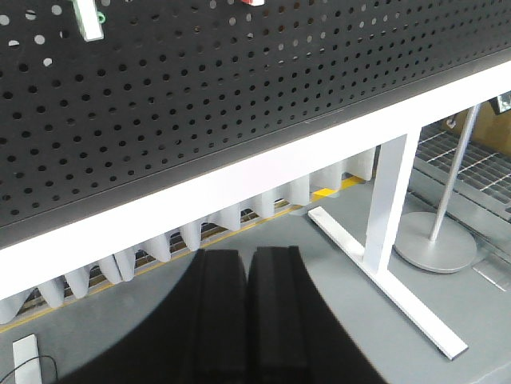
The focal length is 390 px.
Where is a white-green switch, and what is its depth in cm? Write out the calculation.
Location: (88, 19)
Edges: (76, 22), (97, 17)
Size in pixels = sqrt((97 - 76)^2 + (22 - 17)^2) = 22 px
True size: about 1.3 cm
Depth = focal length * true size / size in pixels = 390 * 1.3 / 22 = 23.0 cm
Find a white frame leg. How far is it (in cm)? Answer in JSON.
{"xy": [383, 217], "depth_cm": 111.1}
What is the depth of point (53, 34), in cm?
26.0
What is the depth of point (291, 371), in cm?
6.7
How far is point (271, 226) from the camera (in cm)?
148.4
